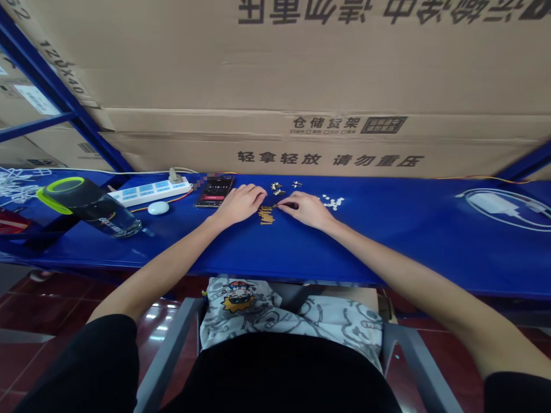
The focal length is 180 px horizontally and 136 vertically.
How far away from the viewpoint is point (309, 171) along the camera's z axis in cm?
56.0

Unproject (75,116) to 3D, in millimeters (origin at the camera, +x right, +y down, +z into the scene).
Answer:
(-473, -283, 386)

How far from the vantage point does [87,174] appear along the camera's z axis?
0.512 m

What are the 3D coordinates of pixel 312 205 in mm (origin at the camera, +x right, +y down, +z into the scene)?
(76, -2, 389)

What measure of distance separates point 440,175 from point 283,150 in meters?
0.461

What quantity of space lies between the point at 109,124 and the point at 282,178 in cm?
48.0

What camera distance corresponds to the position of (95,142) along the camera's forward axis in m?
0.446

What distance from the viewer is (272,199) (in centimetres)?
48.0

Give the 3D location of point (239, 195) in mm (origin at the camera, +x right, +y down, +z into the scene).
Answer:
(-80, -33, 398)

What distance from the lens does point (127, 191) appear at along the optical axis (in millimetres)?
456

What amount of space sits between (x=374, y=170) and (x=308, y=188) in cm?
19.4

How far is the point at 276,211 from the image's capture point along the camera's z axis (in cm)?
44.7

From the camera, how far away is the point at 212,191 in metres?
0.487

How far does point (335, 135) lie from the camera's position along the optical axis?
1.449 feet

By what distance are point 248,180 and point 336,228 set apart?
1.033ft

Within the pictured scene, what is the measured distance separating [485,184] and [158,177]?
1.001 m

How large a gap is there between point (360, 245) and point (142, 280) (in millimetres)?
361

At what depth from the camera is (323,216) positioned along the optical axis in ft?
1.253
